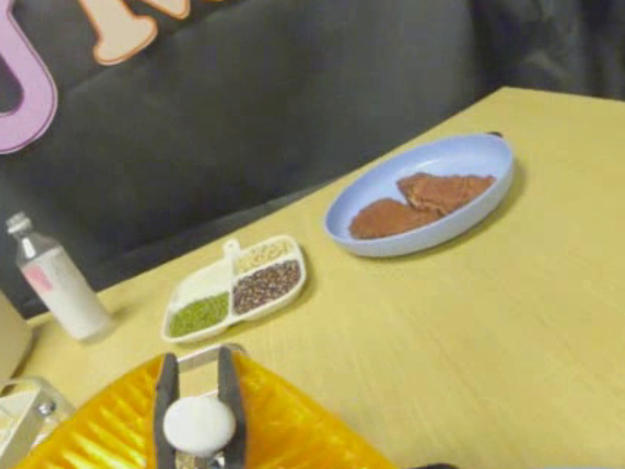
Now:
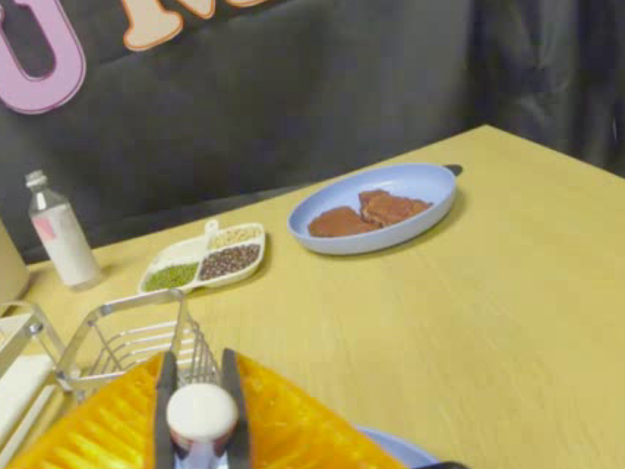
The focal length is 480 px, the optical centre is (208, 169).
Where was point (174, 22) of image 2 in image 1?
[148, 28]
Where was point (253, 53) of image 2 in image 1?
[238, 49]
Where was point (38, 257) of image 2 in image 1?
[37, 309]
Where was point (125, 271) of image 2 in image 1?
[140, 314]
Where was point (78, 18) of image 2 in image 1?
[40, 39]
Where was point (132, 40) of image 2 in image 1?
[104, 54]
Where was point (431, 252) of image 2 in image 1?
[510, 233]
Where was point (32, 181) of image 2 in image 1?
[15, 226]
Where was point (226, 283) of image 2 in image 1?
[269, 313]
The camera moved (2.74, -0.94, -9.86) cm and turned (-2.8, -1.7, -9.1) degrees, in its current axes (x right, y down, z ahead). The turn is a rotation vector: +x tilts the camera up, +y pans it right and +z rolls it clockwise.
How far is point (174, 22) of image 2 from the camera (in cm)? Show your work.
In image 1: (148, 28)
Lens distortion: too large to triangulate
Depth ≈ 86.6 cm
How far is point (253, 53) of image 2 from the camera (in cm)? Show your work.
In image 1: (238, 49)
Lens distortion: too large to triangulate
Depth ≈ 85.1 cm
